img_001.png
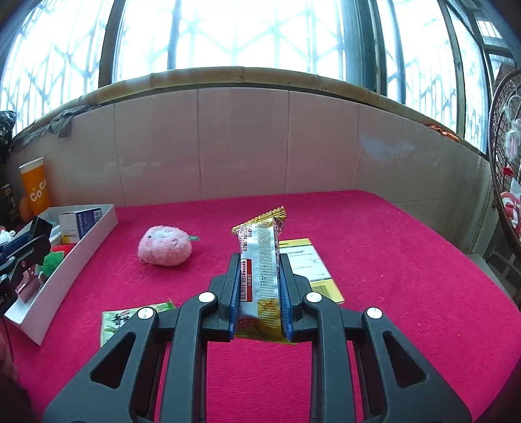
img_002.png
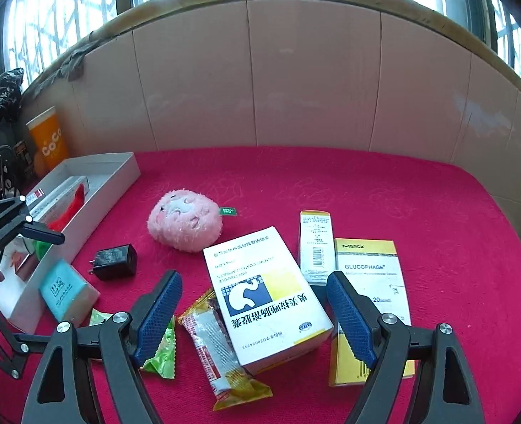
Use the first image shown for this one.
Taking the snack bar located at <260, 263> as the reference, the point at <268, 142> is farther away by 318 millimetres.
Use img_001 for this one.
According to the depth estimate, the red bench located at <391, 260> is 241 millimetres from the camera.
